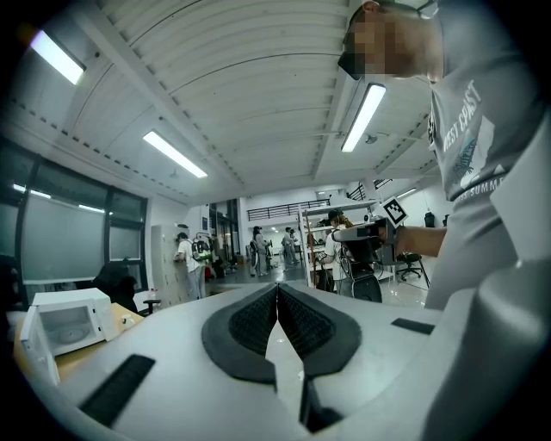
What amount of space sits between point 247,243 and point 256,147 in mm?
3573

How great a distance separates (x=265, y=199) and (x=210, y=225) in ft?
7.934

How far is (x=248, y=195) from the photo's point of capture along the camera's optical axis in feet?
11.820

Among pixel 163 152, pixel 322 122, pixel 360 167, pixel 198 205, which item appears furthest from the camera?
pixel 198 205

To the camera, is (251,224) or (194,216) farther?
(251,224)

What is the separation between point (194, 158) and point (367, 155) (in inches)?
149.40

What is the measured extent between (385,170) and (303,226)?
325.0cm

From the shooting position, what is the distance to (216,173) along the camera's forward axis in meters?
2.801

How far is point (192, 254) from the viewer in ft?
7.810

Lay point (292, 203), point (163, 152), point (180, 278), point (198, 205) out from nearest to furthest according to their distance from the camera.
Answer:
point (163, 152)
point (180, 278)
point (198, 205)
point (292, 203)

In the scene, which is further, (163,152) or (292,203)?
(292,203)

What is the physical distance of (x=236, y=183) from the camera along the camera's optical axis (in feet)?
9.948

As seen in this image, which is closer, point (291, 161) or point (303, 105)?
point (303, 105)

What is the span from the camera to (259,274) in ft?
13.366

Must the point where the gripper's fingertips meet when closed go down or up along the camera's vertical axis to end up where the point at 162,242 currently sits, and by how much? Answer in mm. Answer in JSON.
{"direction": "down", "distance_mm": 433}

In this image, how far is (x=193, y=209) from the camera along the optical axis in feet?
13.384

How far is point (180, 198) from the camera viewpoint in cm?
342.4

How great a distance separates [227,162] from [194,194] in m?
2.007

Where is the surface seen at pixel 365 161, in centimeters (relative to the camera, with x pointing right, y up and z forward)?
(234.2, 153.0, 284.5)

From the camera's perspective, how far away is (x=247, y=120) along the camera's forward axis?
5.139 ft

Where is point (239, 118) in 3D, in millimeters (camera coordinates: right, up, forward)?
(-502, 1419, 1514)

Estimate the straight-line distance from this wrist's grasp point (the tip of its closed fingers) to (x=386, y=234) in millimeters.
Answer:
290

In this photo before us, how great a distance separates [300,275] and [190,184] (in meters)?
4.059

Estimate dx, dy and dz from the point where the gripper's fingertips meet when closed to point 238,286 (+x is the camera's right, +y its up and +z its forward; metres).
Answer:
(-1.005, -1.750, 3.128)

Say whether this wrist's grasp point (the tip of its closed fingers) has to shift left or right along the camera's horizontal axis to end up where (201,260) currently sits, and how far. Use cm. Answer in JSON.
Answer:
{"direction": "left", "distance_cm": 155.0}

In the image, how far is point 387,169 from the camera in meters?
3.133

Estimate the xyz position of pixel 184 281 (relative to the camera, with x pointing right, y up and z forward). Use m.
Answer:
(-2.248, -1.516, 2.661)
